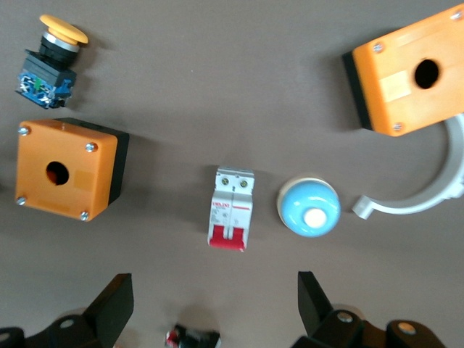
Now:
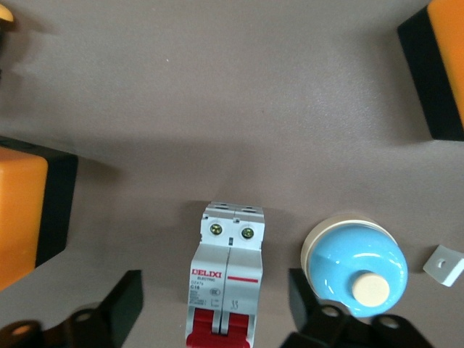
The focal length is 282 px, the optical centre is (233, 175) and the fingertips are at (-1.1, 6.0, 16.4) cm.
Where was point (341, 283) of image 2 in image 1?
[298, 214]
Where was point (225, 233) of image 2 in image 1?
[230, 183]
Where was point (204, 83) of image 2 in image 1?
[216, 86]
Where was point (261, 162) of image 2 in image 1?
[252, 140]
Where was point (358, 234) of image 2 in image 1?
[311, 186]
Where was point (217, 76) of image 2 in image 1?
[224, 82]
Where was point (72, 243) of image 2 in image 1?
[124, 192]
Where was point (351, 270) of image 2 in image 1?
[305, 207]
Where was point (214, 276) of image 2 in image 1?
[225, 206]
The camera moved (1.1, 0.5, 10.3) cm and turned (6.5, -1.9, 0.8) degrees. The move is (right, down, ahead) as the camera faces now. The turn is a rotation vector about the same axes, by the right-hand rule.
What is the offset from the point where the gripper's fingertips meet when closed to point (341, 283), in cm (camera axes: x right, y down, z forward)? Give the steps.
In image 1: (298, 214)
Lens distortion: small
Corrected for the turn = (298, 214) rotated by (-6.5, 1.9, -0.8) degrees = (310, 247)
Disparity in y = 247 - 283 = -36 px
Pixels from centre = 247 - 175 = 72 px
Depth = (focal length * move down - pixels from centre * move ahead) / disparity = (282 * 0.5 - 72 * 10.3) / (-36) = (141 - 741.6) / (-36) = -600.6 / (-36) = 16.7 cm
Right of the camera = (x - centre x) * depth / focal length = (341 - 233) * 16.7 / 282 = 6.4 cm
Down from the camera = (y - centre y) * depth / focal length = (283 - 175) * 16.7 / 282 = 6.4 cm
Offset = (right, down, depth) - fingertips = (6.4, 6.4, 16.7) - (-1.1, 6.0, 16.4) = (7.5, 0.4, 0.3) cm
Would the fingertips close on that exact spot? no
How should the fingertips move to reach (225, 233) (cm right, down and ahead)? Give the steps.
In image 1: (230, 183)
Lens distortion: small
Corrected for the turn = (230, 183) rotated by (-6.5, 1.9, -0.8) degrees = (240, 215)
Disparity in y = 215 - 233 = -18 px
Pixels from centre = 215 - 175 = 40 px
Depth = (focal length * move down - pixels from centre * move ahead) / disparity = (282 * 0.5 - 40 * 10.3) / (-18) = (141 - 412) / (-18) = -271 / (-18) = 15.1 cm
Right of the camera = (x - centre x) * depth / focal length = (225 - 233) * 15.1 / 282 = -0.4 cm
Down from the camera = (y - centre y) * depth / focal length = (233 - 175) * 15.1 / 282 = 3.1 cm
Offset = (right, down, depth) - fingertips = (-0.4, 3.1, 15.1) - (-1.1, 6.0, 16.4) = (0.7, -2.9, -1.3) cm
Would the fingertips close on that exact spot? no
